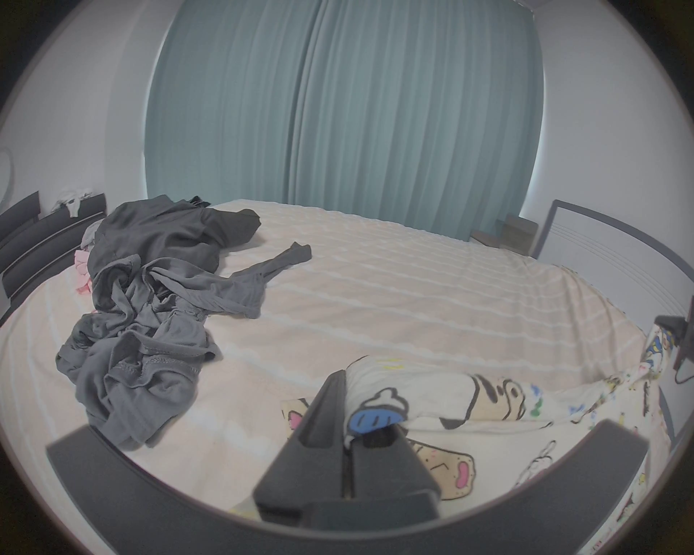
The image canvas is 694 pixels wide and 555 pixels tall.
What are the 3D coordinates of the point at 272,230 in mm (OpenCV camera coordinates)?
(-233, -150, 554)

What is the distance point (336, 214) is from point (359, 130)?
0.632m

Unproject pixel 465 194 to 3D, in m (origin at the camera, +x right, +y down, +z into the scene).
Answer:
(0.830, -0.582, 1.099)

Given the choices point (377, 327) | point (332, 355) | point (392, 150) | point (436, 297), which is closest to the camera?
point (332, 355)

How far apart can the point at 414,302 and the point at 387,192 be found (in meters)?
1.045

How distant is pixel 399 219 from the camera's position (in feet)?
4.071

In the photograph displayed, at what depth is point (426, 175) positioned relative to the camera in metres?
1.082

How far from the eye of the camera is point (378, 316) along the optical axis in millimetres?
281

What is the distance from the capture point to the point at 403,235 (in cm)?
75.4

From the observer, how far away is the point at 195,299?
0.208 metres

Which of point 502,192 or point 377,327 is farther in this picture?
point 502,192

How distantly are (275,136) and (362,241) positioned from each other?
1.069 meters

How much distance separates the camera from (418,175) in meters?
1.090

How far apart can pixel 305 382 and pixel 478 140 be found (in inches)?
61.63

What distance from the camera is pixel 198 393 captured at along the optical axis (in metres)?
0.129

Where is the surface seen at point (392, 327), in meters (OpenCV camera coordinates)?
(0.067, 0.073, 0.262)

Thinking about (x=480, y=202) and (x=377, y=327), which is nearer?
(x=377, y=327)

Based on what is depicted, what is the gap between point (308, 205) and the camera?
49.01 inches

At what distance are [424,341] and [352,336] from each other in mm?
104

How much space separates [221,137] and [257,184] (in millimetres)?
509

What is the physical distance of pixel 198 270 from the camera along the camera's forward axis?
0.241 m

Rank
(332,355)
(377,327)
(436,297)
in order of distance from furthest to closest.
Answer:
(436,297)
(377,327)
(332,355)

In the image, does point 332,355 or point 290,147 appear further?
point 290,147
